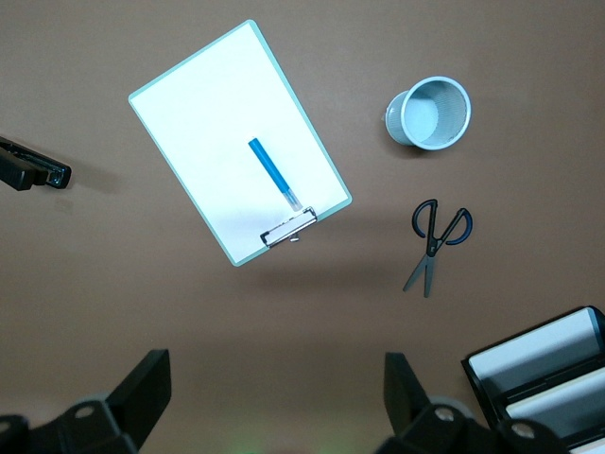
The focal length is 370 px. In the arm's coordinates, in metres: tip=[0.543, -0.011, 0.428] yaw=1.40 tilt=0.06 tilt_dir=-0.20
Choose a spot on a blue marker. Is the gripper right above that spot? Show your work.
Blue marker: pixel (255, 144)
Where the gripper would land: (295, 219)
Offset right in the picture ≈ -0.058 m
Offset up in the picture ≈ 0.117 m
Picture right, in the arm's axes = (cos(yaw), sin(yaw)) = (cos(1.40), sin(1.40)) = (0.170, 0.985)
Picture up, in the arm's axes = (-sin(yaw), cos(yaw)) = (-0.985, 0.170)
Move = offset right × picture right + offset up × picture up = -0.058 × (0.170, 0.985) + 0.117 × (-0.985, 0.170) = (-0.125, -0.037) m
Target = tip + move = (0.543, -0.011) + (-0.125, -0.037) = (0.418, -0.048) m
Length of the move = √((-0.125)² + (-0.037)²) = 0.130 m
Lined up (within 0.02 m)? 0.130 ≥ 0.02, so no
